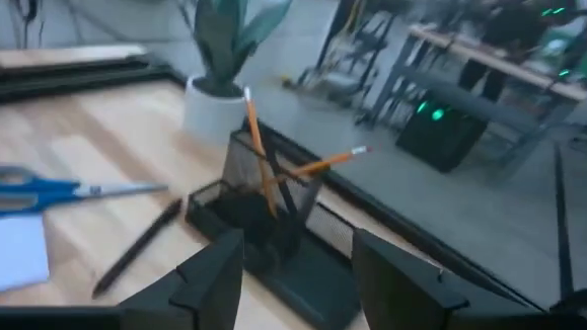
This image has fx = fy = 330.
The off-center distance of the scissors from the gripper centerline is 26.5 centimeters left.
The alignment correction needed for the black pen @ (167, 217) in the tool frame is 12.1 centimeters left and 10.8 centimeters down.
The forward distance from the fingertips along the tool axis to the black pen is 23.3 centimeters.
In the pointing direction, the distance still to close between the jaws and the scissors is 21.0 centimeters.
